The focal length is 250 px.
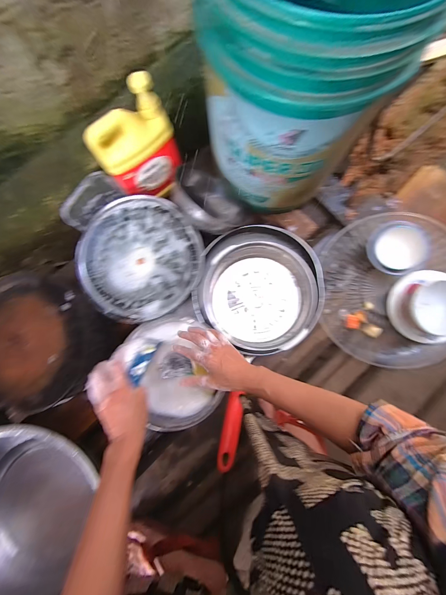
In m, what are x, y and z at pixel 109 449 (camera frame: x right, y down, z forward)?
(-0.170, 0.228, 0.369)

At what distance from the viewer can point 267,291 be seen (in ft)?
1.953

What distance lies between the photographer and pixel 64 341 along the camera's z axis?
0.450m

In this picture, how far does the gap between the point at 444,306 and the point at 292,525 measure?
0.552 meters

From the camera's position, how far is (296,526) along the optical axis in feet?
0.514

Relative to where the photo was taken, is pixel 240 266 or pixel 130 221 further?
pixel 240 266

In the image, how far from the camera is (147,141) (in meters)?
0.477

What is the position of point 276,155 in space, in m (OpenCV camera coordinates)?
(0.086, -0.229, 0.397)

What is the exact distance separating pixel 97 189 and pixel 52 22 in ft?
0.750

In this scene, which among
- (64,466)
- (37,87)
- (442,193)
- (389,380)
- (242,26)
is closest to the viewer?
(242,26)

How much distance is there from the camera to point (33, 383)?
1.441ft

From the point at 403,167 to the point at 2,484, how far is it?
7.684 ft

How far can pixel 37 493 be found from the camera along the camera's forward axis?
60.5 centimetres

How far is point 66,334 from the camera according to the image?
1.477 ft

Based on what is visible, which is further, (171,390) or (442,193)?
(442,193)

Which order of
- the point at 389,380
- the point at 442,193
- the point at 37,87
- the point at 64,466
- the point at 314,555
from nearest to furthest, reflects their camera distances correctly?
the point at 314,555, the point at 37,87, the point at 389,380, the point at 64,466, the point at 442,193

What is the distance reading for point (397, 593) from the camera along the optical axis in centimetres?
12.7

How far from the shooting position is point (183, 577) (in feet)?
1.484

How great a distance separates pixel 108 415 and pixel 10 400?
197 millimetres

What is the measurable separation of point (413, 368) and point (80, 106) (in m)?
0.873

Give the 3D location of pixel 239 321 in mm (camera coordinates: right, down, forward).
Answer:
(38, 56, 579)

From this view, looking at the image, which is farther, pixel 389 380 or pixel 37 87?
pixel 389 380

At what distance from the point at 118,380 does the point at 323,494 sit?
320mm
